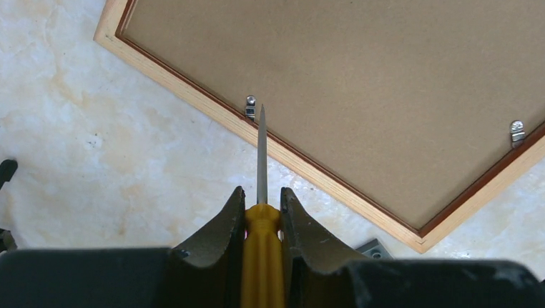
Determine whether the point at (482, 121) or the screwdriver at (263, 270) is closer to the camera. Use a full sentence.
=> Between the point at (482, 121) and the screwdriver at (263, 270), the one that comes first in depth is the screwdriver at (263, 270).
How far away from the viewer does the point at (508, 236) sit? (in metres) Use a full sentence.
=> The camera sees the point at (508, 236) at a depth of 0.29 m.
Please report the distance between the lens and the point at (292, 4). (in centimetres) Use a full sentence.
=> The point at (292, 4) has a depth from the camera of 22 cm.
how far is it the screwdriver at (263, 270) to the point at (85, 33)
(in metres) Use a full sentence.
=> The vector from the screwdriver at (263, 270) to the point at (85, 33) has a length of 0.26 m.
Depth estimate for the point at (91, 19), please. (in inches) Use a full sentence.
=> Looking through the camera, the point at (91, 19) is about 10 in away.
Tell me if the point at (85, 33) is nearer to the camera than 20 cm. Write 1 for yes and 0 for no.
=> 0
